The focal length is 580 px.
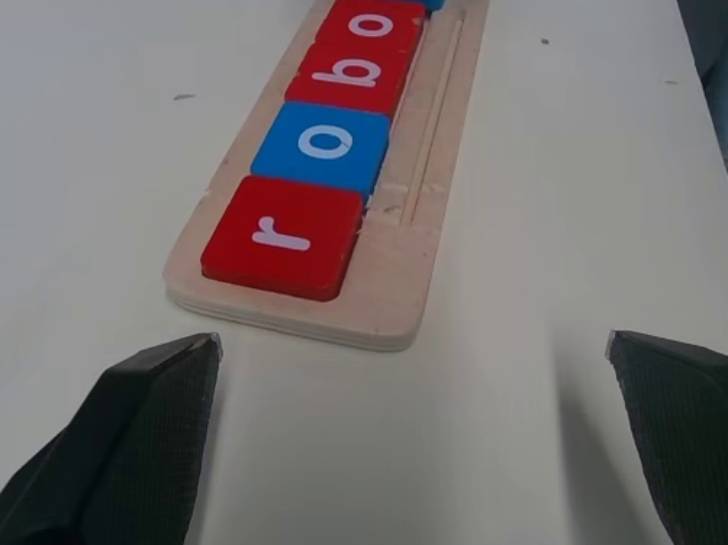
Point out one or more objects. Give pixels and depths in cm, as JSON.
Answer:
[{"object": "wooden tray", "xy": [399, 276], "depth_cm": 11.6}, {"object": "letter blocks", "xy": [328, 136], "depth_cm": 13.5}]

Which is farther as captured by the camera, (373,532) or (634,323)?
(634,323)

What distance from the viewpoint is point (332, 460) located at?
0.327 feet

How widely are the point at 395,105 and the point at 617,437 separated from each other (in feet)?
0.304

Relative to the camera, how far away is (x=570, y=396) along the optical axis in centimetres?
10.8

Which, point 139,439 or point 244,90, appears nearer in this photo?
point 139,439

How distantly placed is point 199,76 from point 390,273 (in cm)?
9.5

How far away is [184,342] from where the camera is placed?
0.103m

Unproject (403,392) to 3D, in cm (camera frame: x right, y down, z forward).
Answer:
(0.8, 2.3, 10.8)

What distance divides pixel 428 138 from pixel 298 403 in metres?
0.074

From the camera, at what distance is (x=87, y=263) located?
0.126 meters

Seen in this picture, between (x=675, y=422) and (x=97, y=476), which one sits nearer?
(x=97, y=476)

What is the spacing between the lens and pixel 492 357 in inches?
4.45

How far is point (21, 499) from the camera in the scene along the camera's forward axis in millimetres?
60

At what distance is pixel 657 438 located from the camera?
8.6 centimetres

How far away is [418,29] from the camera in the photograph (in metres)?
0.167

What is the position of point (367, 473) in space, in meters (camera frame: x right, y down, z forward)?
(0.001, 0.035, 0.099)

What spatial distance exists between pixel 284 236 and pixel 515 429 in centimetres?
5.8
